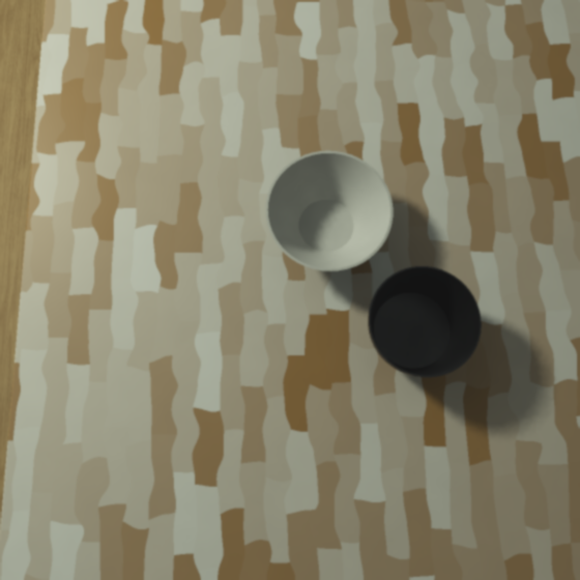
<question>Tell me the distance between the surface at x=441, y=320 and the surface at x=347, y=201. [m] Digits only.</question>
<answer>0.195</answer>
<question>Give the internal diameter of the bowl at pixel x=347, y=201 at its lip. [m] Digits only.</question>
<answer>0.149</answer>
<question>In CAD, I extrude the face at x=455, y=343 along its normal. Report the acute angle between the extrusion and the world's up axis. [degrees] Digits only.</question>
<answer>75</answer>
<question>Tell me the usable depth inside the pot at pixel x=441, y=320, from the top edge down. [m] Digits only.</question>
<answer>0.070</answer>
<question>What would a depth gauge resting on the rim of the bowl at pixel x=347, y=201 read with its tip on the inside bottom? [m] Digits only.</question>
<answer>0.057</answer>
